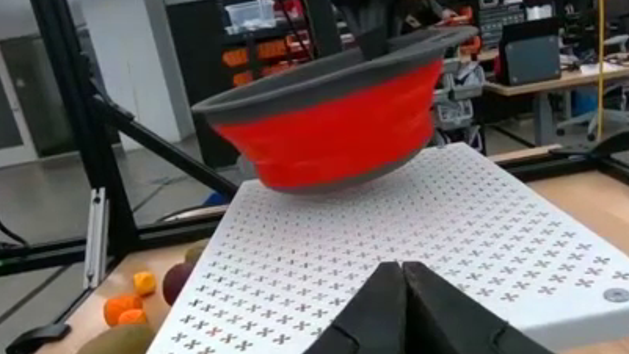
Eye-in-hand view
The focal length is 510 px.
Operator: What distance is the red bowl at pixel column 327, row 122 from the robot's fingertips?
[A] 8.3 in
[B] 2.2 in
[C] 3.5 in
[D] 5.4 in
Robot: A
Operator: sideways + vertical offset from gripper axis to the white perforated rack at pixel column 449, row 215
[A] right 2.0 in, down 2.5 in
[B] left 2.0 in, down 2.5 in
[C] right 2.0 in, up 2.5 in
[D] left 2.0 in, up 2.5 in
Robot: A
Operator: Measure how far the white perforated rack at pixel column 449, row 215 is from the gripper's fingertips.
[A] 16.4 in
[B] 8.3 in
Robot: B
